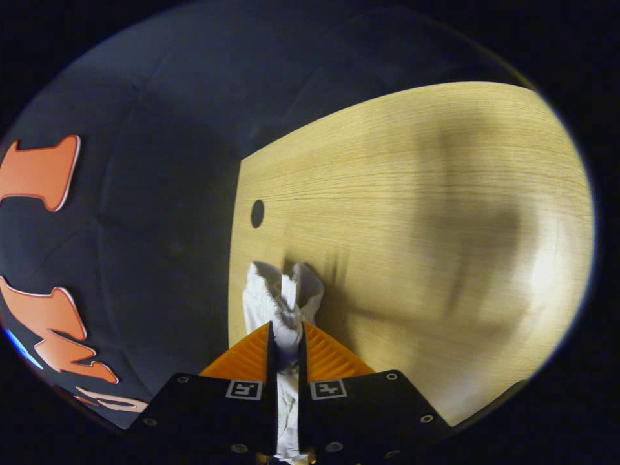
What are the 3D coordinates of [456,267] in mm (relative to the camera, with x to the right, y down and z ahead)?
(105, 26, 117)

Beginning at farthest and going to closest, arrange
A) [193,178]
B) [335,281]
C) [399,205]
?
[193,178] → [335,281] → [399,205]

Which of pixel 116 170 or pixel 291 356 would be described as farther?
pixel 116 170

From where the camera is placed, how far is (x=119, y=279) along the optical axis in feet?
0.825

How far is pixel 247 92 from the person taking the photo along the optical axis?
39.0 centimetres

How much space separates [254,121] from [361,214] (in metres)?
0.412

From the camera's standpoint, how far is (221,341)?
44.2 centimetres

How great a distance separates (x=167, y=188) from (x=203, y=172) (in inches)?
3.29

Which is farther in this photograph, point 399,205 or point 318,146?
point 318,146

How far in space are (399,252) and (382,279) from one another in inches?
1.17

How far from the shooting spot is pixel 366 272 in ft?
0.588

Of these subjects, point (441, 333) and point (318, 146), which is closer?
point (441, 333)

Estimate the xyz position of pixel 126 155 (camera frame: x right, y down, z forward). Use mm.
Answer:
(-317, -162, 231)

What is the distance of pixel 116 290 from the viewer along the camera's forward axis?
0.809 ft

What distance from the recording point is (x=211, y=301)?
0.413 meters

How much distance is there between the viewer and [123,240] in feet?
0.837

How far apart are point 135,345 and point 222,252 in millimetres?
353

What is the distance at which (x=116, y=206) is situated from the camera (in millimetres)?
237

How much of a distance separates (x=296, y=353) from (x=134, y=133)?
1.455 ft

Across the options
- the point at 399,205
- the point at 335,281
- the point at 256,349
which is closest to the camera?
the point at 256,349

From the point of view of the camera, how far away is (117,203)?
0.780 ft

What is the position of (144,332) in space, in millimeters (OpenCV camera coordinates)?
(-357, 255, 291)

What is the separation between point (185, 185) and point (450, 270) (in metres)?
0.424
